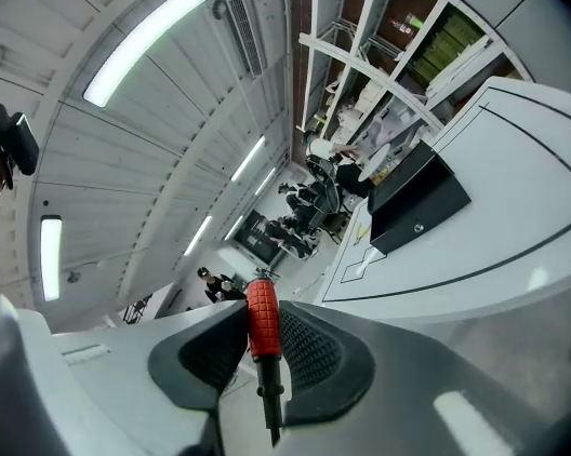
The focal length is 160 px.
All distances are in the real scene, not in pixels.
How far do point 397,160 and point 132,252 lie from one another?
4539 mm

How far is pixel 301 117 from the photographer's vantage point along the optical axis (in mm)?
3807

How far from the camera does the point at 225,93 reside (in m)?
1.95

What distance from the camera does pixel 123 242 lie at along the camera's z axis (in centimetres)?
196.5

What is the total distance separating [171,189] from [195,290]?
3.65m

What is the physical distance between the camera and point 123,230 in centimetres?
184.1

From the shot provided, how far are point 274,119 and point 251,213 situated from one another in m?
2.92

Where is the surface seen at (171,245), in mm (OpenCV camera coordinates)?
(-2769, 470, 3427)

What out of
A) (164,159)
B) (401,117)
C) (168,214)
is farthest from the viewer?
(168,214)

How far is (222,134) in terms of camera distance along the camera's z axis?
8.536 ft

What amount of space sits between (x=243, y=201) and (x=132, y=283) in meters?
3.79

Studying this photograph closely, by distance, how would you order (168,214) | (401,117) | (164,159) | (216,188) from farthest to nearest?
(216,188), (168,214), (164,159), (401,117)

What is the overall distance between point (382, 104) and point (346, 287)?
2104 millimetres

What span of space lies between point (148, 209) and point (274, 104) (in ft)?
11.86

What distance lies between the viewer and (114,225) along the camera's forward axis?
5.281 ft

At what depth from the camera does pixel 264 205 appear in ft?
16.80

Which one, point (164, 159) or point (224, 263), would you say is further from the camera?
point (224, 263)

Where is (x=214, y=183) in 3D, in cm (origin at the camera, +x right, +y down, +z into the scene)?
(-166.0, -105.8, 353.1)

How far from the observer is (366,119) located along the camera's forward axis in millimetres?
1878

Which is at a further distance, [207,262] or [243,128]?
[207,262]

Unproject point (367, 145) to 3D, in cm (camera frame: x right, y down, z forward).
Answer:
(123.4, -120.1, 216.0)

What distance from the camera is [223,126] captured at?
97.95 inches

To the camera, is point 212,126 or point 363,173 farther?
point 212,126
